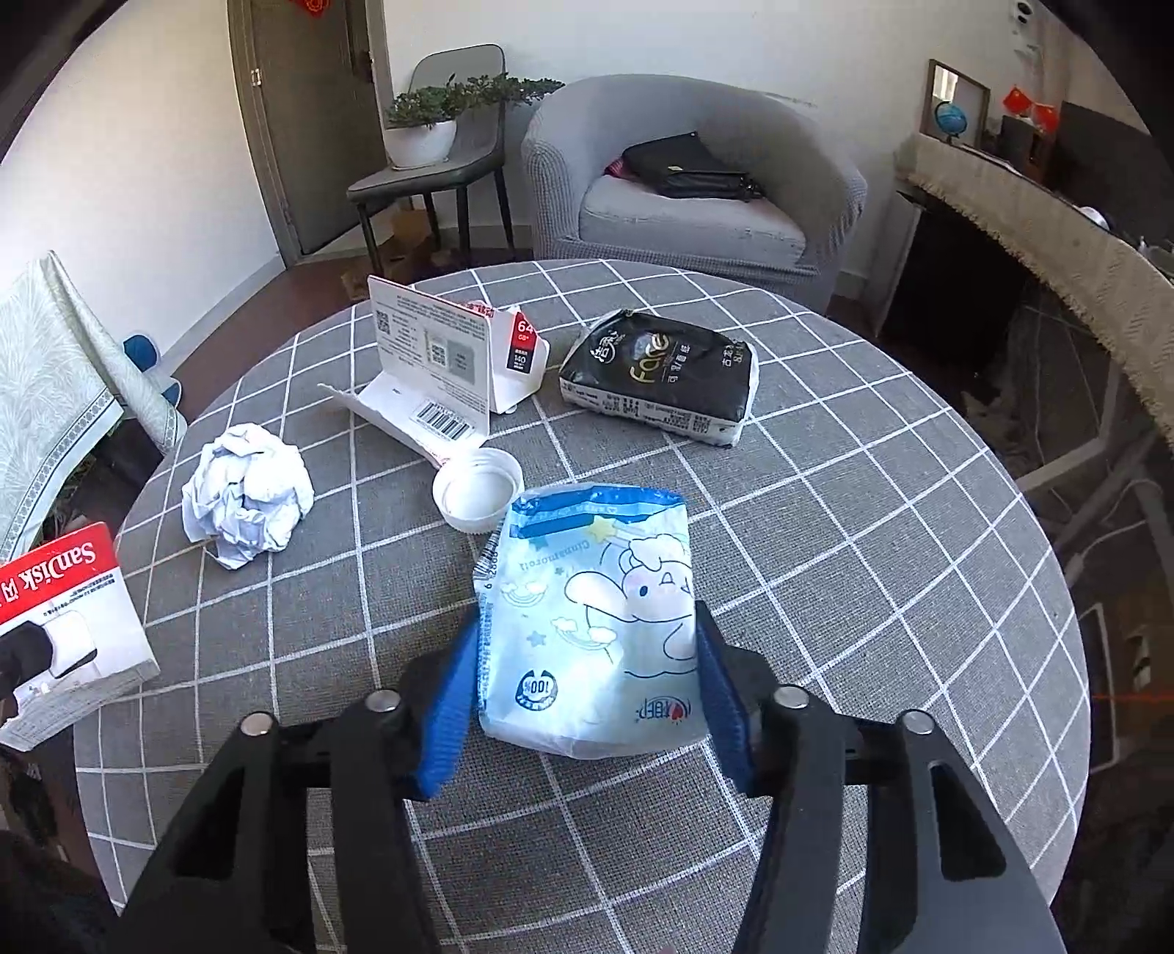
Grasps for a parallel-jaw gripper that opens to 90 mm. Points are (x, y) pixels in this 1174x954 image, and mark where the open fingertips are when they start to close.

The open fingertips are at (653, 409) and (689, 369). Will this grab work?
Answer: No

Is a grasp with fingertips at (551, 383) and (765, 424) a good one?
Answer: Yes

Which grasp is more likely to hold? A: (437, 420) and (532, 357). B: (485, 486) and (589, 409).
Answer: A

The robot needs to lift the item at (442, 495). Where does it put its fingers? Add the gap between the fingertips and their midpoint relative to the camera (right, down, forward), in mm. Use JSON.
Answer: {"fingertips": [[371, 481], [553, 382]], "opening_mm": 73, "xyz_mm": [-40, -23, 147]}

